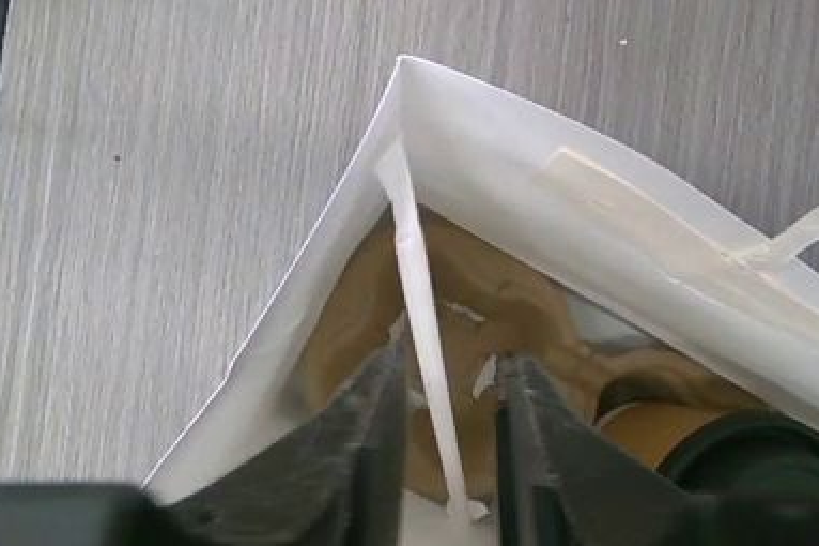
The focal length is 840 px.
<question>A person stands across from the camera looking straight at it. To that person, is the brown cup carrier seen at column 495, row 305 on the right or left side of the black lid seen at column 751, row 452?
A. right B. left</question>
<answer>A.</answer>
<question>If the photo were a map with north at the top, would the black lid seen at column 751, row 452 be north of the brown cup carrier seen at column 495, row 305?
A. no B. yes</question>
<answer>A.</answer>
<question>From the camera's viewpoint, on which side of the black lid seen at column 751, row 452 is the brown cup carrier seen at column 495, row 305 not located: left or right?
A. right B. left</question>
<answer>A.</answer>
